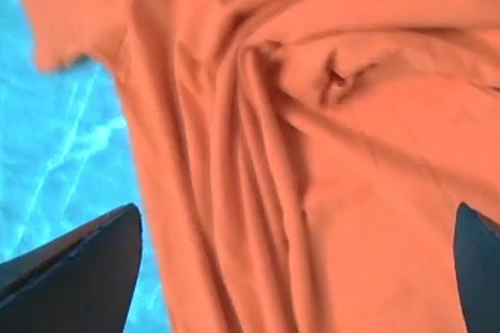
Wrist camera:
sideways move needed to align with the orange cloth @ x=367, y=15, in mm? 33 millimeters to the right
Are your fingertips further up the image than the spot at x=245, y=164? no
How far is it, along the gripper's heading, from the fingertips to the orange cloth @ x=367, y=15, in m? 0.181 meters
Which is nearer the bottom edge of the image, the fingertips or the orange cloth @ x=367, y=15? the fingertips
